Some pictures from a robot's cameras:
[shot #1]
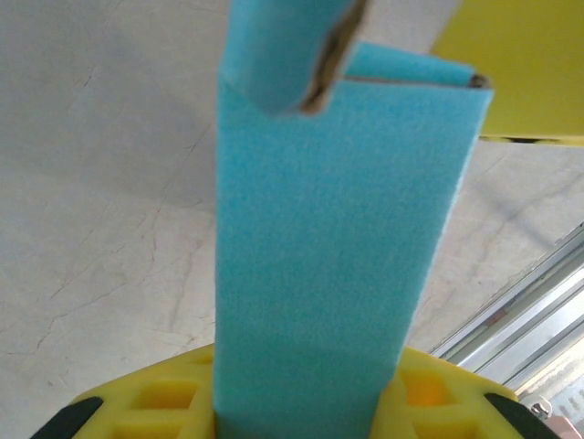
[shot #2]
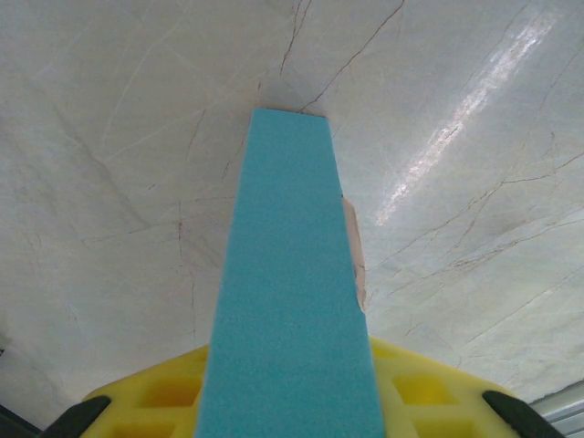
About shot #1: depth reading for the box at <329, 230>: 1.9in
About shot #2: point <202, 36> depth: 4.6in
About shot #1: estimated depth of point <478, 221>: 11.2in
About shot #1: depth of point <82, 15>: 9.0in
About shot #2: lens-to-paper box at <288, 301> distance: 2.7in
